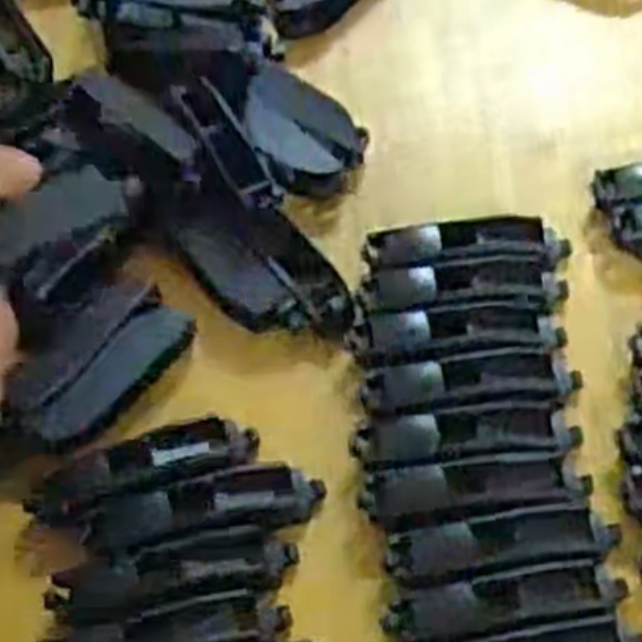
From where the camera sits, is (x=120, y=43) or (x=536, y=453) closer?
(x=536, y=453)

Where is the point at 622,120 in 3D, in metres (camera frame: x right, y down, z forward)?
(0.121, -0.080, 0.463)

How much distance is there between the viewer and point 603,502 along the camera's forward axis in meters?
0.37

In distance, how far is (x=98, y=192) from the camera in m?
0.40

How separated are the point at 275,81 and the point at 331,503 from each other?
171mm

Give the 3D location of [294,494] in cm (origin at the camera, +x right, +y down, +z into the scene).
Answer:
(-0.8, 5.6, 36.8)

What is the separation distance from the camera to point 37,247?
390 mm

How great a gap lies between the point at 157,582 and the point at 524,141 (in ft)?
0.75

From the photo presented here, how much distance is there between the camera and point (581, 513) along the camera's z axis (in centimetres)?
36.2

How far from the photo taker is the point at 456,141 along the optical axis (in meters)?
0.46

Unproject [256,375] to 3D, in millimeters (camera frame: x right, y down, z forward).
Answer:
(-22, 19, 397)

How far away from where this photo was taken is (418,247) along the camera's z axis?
41.4 cm

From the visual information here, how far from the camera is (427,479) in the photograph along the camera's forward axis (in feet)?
1.19

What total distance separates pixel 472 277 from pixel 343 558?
0.368 feet

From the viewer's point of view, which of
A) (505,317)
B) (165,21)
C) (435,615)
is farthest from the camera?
(165,21)

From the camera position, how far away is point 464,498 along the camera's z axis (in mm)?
360

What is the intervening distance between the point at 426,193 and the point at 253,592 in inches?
6.69

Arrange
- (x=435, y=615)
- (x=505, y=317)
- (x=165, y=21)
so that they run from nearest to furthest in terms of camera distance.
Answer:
(x=435, y=615) < (x=505, y=317) < (x=165, y=21)

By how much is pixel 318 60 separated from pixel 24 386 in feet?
0.63

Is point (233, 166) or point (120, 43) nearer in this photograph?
point (233, 166)

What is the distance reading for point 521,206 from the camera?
439 mm

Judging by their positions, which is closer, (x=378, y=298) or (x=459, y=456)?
(x=459, y=456)

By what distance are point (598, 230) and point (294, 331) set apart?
122mm
